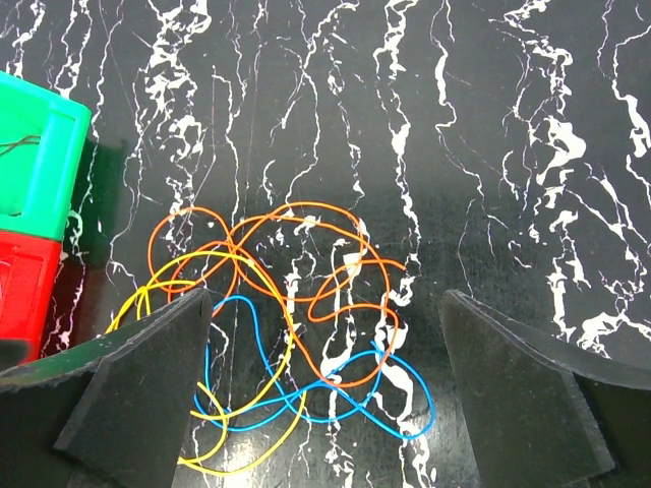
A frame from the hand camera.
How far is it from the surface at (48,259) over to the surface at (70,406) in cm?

29.0

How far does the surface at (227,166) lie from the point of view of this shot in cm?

33.9

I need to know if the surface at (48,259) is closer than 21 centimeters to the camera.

no

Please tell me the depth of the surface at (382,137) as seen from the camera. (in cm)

32.6

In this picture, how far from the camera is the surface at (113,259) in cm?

33.2

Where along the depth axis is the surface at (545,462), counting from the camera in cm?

7.8

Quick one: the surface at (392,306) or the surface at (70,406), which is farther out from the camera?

surface at (392,306)

